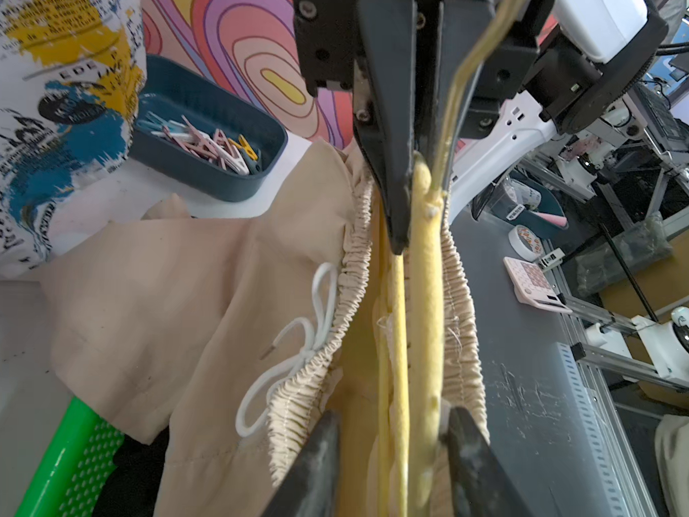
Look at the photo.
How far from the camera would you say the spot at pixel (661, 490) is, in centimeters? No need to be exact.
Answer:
64 cm, roughly.
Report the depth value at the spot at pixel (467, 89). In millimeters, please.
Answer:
Approximately 113 mm.
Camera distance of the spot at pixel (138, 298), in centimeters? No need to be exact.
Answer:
It's roughly 31 cm from the lens.
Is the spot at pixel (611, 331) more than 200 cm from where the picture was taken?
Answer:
no
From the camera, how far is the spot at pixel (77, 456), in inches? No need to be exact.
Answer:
Maybe 10 in.
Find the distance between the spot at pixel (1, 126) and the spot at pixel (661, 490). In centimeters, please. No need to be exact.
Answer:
Straight line: 113 cm.
